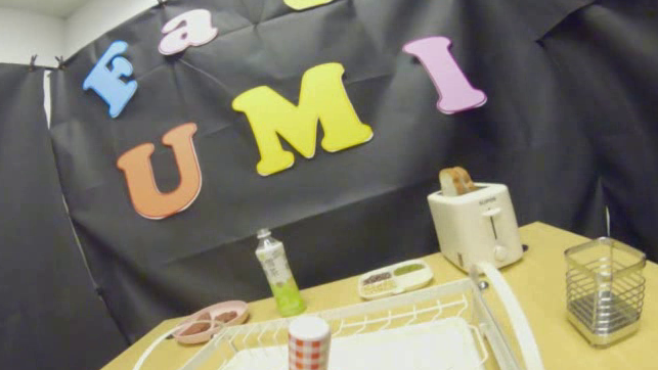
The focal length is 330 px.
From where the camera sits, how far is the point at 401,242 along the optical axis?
902mm

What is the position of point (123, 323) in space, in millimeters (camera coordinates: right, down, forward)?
(-735, 526, 901)

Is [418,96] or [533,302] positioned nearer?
[533,302]

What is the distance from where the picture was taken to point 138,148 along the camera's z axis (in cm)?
97.0

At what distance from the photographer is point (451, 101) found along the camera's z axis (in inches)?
36.50

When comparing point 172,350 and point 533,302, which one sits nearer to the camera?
point 533,302

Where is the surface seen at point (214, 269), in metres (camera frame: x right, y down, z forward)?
(-0.356, 0.291, 0.948)

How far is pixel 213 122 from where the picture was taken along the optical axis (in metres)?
0.978

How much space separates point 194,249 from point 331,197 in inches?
18.15

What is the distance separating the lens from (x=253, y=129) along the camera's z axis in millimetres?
977

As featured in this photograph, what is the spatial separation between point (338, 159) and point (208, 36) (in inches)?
27.35

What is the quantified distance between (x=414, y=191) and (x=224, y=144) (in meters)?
0.583

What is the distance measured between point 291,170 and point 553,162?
32.20 inches

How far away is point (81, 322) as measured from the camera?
2.510 feet

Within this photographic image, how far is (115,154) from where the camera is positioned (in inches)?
38.06

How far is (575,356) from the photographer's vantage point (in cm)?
22.2

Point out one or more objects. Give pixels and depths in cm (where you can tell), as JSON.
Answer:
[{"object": "white dish rack", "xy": [519, 357]}, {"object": "wire mesh basket", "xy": [604, 290]}, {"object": "green bottle", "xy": [278, 274], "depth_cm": 65.9}, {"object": "spoon", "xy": [308, 367], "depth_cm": 8.4}, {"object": "pink divided dish", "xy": [210, 322]}, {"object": "cream toaster", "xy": [476, 225], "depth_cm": 55.0}]

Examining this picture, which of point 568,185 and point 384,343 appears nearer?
point 384,343
